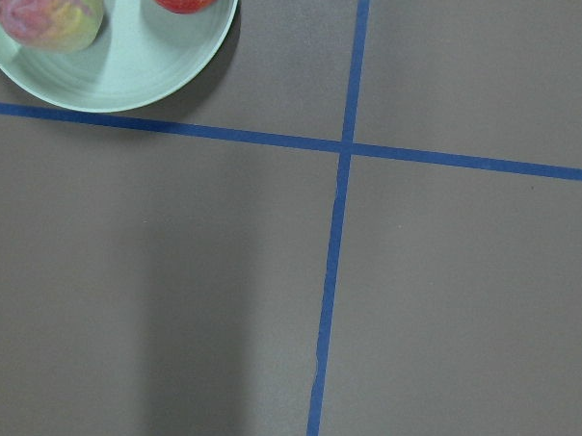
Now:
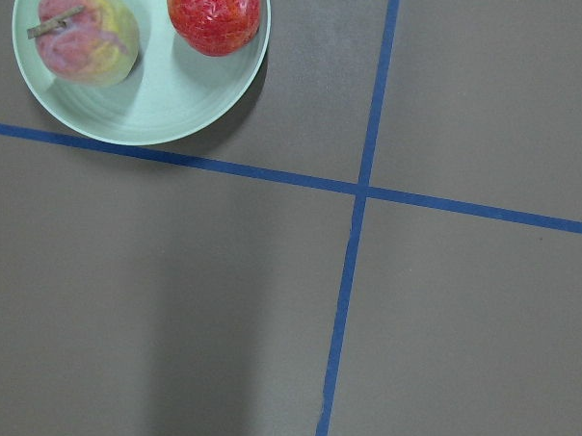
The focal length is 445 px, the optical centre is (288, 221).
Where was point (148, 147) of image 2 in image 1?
[122, 114]
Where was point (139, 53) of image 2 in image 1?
[105, 15]
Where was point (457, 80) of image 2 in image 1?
[440, 26]
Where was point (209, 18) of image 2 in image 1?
out of view
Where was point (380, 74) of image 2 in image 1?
[359, 24]
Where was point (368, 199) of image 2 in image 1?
[353, 157]
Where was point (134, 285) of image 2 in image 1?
[118, 258]
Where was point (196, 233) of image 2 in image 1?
[177, 201]
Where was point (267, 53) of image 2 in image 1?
[239, 8]
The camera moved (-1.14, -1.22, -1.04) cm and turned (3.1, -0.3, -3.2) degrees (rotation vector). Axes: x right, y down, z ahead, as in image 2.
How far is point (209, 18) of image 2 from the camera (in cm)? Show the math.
Match in image 1: out of view, so can't triangulate
Estimated depth ≈ 34.4 cm
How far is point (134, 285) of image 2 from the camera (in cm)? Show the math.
Match in image 1: (118, 258)
Lens distortion: small
With the camera's turn undone = (118, 258) rotated by (-3.1, 0.3, 3.2) degrees = (117, 273)
Shift in x = 117 - 134 = -17 px
Pixels from centre = 117 - 288 = -171 px
Depth = (focal length × move right - pixels from centre × move ahead) / shift = (445 × (-1.14) - (-171) × (-1.04)) / (-17) = (-507.3 - 177.84) / (-17) = -685.14 / (-17) = 40.3 cm
